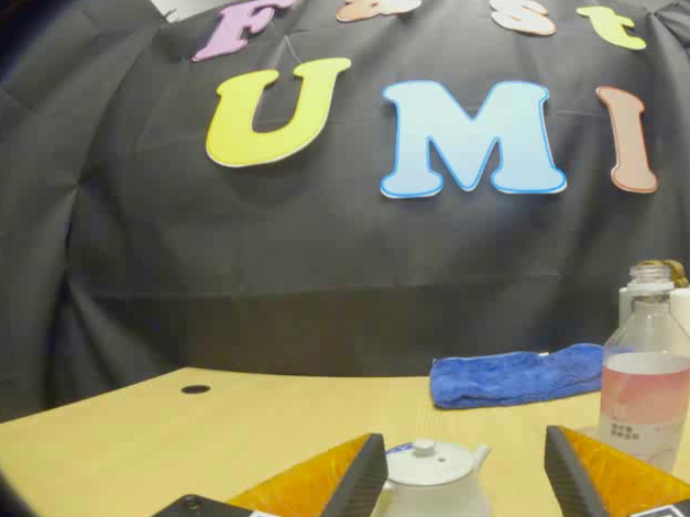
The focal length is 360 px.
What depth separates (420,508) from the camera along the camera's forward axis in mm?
152

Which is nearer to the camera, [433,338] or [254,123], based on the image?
[433,338]

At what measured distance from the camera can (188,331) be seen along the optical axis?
0.783 meters

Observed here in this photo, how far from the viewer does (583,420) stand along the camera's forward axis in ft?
0.970

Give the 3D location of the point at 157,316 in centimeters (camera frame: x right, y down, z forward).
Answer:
(-50.2, 14.7, 81.6)

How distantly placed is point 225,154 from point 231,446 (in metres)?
0.712

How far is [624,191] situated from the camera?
1.842 ft

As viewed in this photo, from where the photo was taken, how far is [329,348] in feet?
2.233

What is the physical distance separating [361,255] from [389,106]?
0.394 m

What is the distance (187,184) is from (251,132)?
215mm

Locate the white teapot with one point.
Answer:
(430, 495)

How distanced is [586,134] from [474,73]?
0.313 m

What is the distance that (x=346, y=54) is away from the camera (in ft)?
2.629

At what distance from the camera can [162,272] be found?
0.820m

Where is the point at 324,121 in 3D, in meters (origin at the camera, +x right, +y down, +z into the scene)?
(-0.069, -0.355, 0.764)

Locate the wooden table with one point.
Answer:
(119, 451)

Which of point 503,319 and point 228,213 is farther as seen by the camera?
point 228,213

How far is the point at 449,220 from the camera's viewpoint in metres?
0.654

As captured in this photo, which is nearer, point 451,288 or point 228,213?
point 451,288

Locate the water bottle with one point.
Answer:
(647,374)
